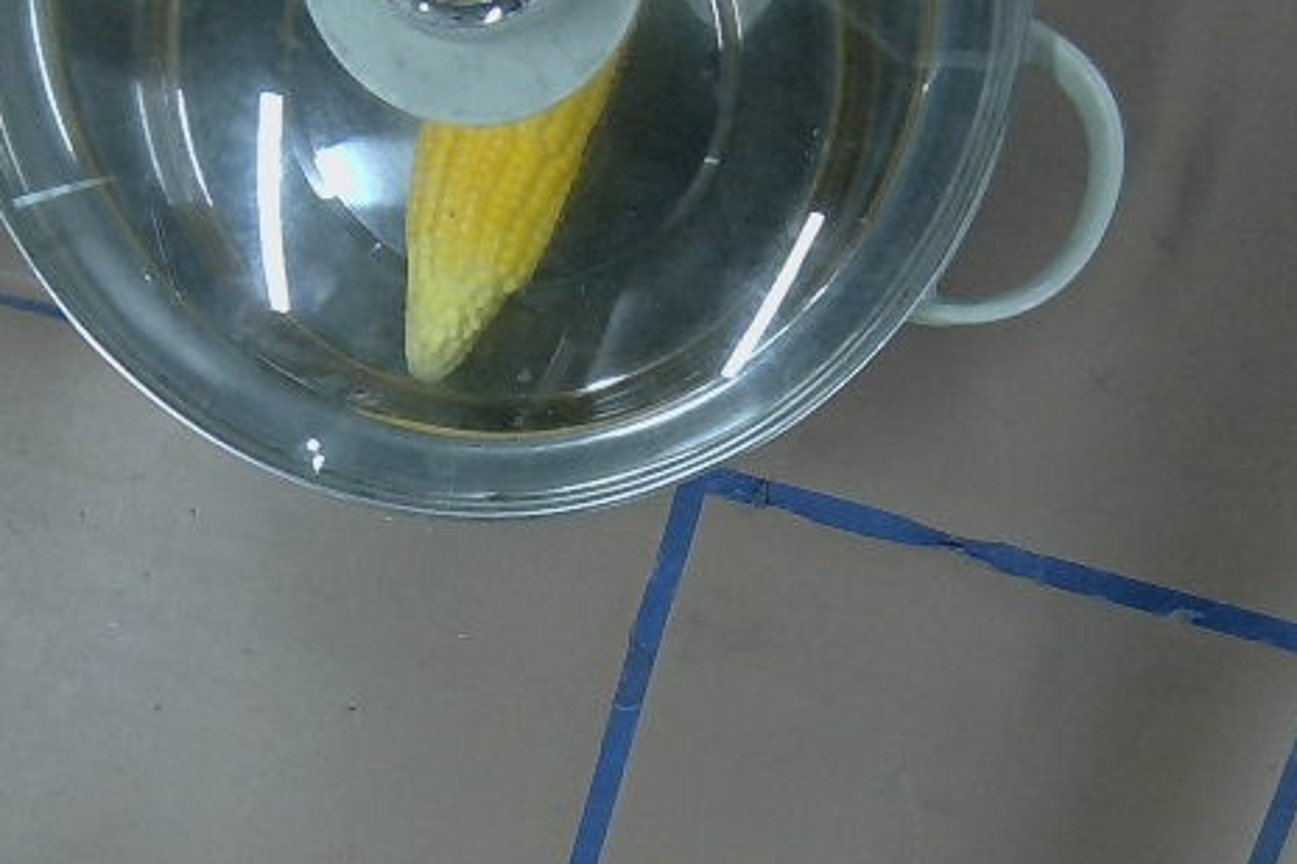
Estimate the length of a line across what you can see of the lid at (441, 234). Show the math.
Physical size ≈ 25.3 cm
Edge pixels: (12, 234), (1099, 234)
Apparent size = 1099 − 12 = 1087 px
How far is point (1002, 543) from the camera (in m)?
0.45
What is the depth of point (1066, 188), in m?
0.42
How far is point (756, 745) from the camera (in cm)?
45.8
